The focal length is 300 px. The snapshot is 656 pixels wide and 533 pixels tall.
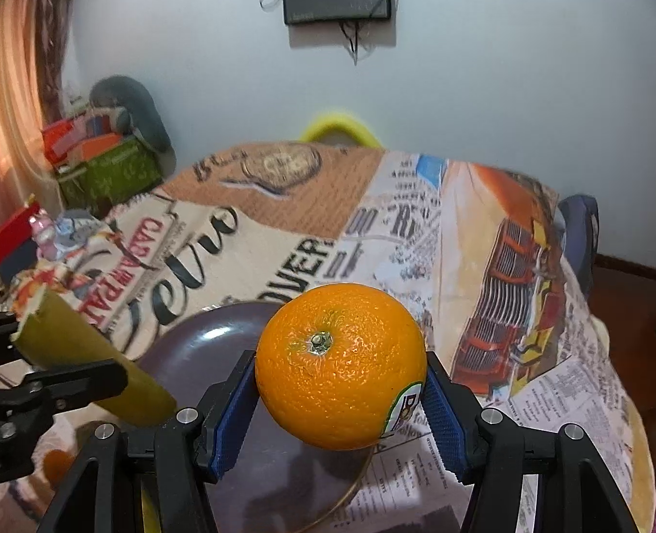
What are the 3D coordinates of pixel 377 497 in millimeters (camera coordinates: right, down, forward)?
(30, 146, 146)

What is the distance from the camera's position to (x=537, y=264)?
294 mm

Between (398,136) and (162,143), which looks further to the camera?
(162,143)

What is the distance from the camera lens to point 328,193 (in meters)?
0.432

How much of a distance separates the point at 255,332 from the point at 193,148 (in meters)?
1.436

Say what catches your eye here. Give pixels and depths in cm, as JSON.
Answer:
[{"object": "large orange", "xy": [340, 365], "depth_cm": 8.4}, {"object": "plate", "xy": [200, 345], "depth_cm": 23.5}]

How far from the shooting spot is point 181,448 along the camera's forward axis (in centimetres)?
5.9

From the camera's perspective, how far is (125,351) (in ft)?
0.765

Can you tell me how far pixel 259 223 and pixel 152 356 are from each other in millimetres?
229

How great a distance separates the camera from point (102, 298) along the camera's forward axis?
0.285 m

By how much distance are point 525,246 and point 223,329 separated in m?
0.349

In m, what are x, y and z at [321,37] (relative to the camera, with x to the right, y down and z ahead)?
(-0.031, -0.898, 0.920)

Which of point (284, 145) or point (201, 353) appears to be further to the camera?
point (284, 145)

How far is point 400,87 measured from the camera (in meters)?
0.985

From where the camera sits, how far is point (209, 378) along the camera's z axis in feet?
0.702

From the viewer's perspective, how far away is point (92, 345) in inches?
4.11

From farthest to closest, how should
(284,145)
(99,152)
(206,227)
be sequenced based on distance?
(99,152)
(284,145)
(206,227)

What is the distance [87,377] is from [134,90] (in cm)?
156.7
